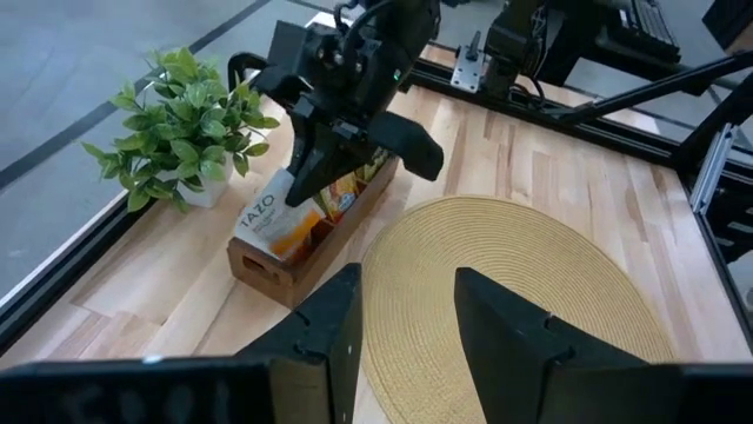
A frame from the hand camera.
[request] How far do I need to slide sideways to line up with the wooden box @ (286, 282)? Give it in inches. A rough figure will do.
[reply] left by 4 inches
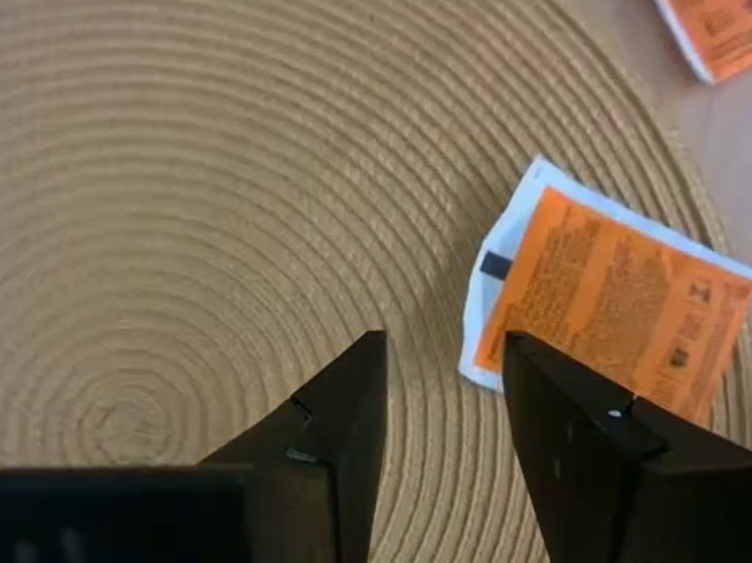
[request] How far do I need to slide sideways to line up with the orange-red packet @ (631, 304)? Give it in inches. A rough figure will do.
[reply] right by 2 inches
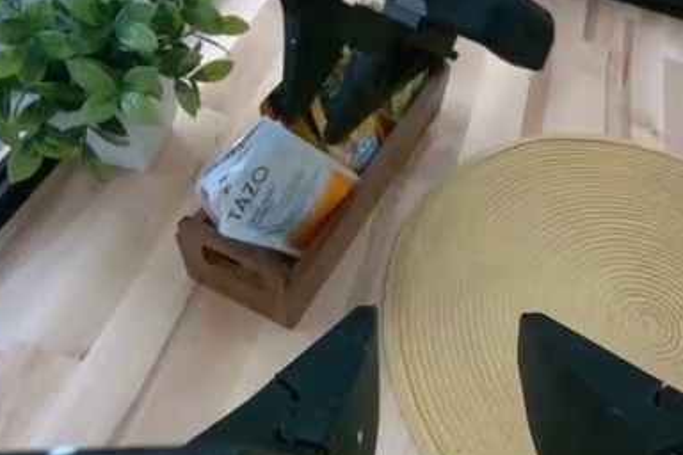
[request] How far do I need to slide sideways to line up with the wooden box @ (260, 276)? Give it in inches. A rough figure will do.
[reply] left by 4 inches
